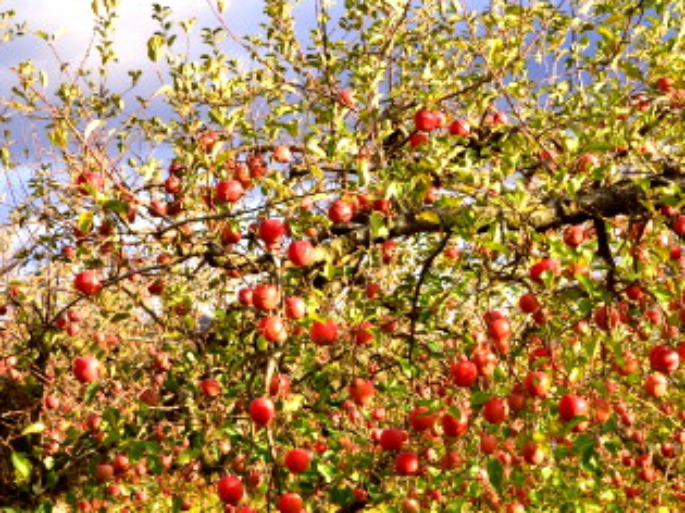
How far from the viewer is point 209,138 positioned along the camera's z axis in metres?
6.53

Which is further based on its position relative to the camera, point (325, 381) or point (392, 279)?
point (392, 279)

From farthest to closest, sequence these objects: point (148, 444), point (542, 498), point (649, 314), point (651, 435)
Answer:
point (542, 498) → point (651, 435) → point (649, 314) → point (148, 444)

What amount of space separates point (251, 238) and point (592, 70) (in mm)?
3350

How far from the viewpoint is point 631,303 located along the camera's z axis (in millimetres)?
6146

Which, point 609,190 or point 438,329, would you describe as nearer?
point 609,190

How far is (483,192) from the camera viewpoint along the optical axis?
4.61 meters

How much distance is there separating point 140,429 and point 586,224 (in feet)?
8.65

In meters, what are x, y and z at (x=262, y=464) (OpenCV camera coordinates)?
(-0.42, 1.08, 5.67)

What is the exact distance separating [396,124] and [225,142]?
103cm

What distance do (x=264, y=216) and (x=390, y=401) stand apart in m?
5.22

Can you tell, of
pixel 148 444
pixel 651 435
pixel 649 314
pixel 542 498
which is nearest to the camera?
pixel 148 444

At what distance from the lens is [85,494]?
805cm

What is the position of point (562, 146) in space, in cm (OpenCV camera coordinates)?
(109, -54, 561)

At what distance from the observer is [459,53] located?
347 inches

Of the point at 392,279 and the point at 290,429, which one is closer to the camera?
the point at 290,429

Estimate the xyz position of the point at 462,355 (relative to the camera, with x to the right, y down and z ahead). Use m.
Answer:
(0.68, 0.57, 6.30)

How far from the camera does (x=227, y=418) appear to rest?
5.47m

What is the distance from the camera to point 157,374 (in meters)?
8.32

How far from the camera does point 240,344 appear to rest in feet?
21.0

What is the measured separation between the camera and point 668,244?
602 centimetres

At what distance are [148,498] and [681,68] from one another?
6727 mm

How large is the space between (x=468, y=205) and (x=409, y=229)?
473 millimetres
